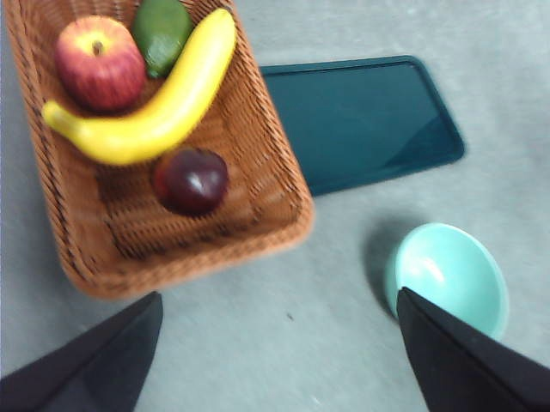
The lateral and vertical move bringing the gripper in line with the green fruit @ (161, 33) is 4.3 inches to the left and 3.7 inches up.
The approach-axis offset between the TCP and the red apple @ (99, 63) is 8.8 inches.
The lateral offset of the plum @ (191, 180) from the gripper fingertips is 2.8 inches to the left.
The banana @ (150, 106) sits 10.7 inches from the gripper's fingertips.
To line up with the red apple @ (99, 63), the gripper must shift left.
Compared with the fingertips, the wicker basket @ (279, 219) sits off to the side by 0.1 inches to the left.
